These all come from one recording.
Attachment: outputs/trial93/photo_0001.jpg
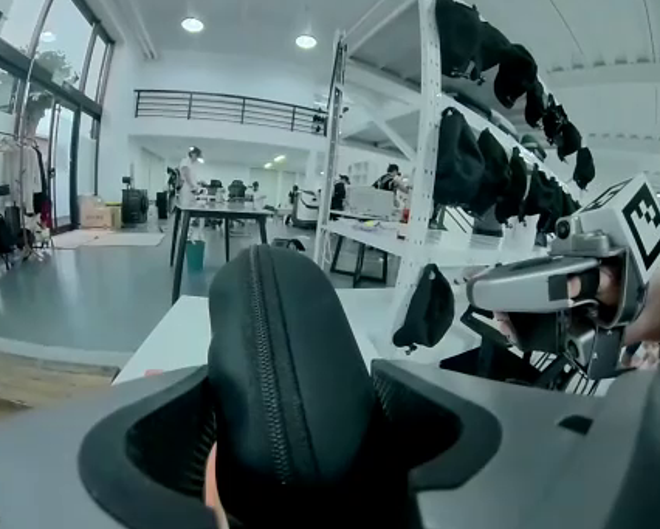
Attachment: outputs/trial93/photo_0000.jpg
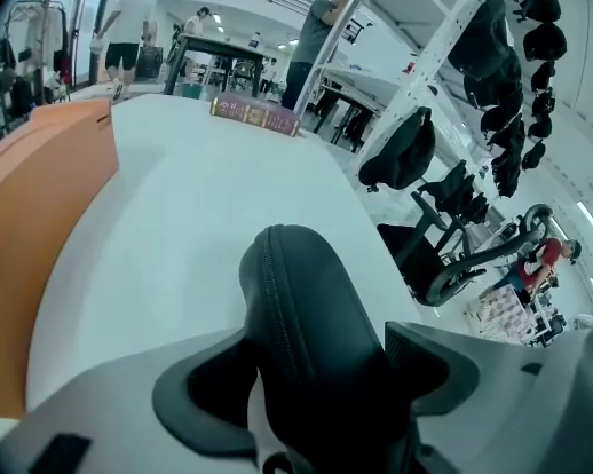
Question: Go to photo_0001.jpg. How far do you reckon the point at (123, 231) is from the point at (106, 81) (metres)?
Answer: 3.48 meters

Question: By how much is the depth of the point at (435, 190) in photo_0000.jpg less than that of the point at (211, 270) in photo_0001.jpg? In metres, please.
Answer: 1.64 meters

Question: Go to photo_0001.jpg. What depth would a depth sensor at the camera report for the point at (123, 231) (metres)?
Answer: 3.17 meters

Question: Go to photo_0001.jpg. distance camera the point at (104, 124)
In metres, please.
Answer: 3.03 meters

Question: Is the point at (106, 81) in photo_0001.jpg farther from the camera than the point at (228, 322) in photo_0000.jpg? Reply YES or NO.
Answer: YES

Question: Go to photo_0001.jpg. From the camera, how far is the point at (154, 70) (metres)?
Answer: 3.41 meters

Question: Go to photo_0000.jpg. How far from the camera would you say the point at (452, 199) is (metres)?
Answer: 0.69 meters

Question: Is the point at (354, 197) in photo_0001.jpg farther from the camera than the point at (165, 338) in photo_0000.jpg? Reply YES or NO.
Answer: YES

